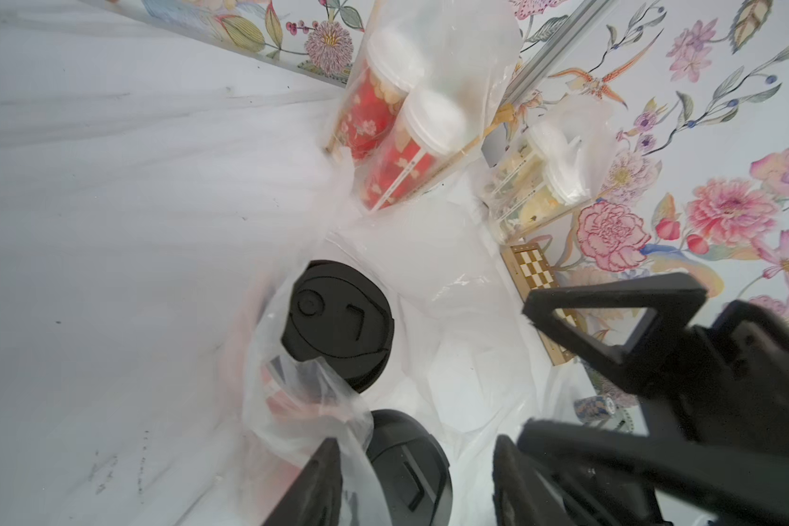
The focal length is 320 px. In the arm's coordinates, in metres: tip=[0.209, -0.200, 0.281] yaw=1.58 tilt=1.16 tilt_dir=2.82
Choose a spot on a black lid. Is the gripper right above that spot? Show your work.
Black lid: at (340, 326)
Where the gripper would land: (238, 484)
Error right in the image ≈ -0.003 m
Error up in the image ≈ 0.065 m
Image right, in the arm's axes = (cos(yaw), sin(yaw)) = (cos(1.58), sin(1.58)) = (-0.009, 1.000)
Image up, in the arm's axes = (-sin(yaw), cos(yaw)) = (-1.000, -0.009)
Move = error right × image right + error up × image up = -0.003 × (-0.009, 1.000) + 0.065 × (-1.000, -0.009) = (-0.065, -0.004) m
New position = tip + move = (0.209, -0.200) + (-0.065, -0.004) = (0.144, -0.204) m
Length of the move = √((-0.065)² + (-0.004)²) = 0.065 m
Lined up (within 0.02 m)? 0.065 ≥ 0.02, so no
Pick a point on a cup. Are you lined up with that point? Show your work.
Cup: at (428, 136)
Where the gripper would land: (238, 484)
Error right in the image ≈ 0.081 m
Error up in the image ≈ 0.323 m
Image right, in the arm's axes = (cos(yaw), sin(yaw)) = (cos(1.58), sin(1.58)) = (-0.009, 1.000)
Image up, in the arm's axes = (-sin(yaw), cos(yaw)) = (-1.000, -0.009)
Move = error right × image right + error up × image up = 0.081 × (-0.009, 1.000) + 0.323 × (-1.000, -0.009) = (-0.324, 0.078) m
New position = tip + move = (0.209, -0.200) + (-0.324, 0.078) = (-0.115, -0.122) m
Length of the move = √((-0.324)² + 0.078²) = 0.333 m
Lined up (within 0.02 m)? 0.333 ≥ 0.02, so no
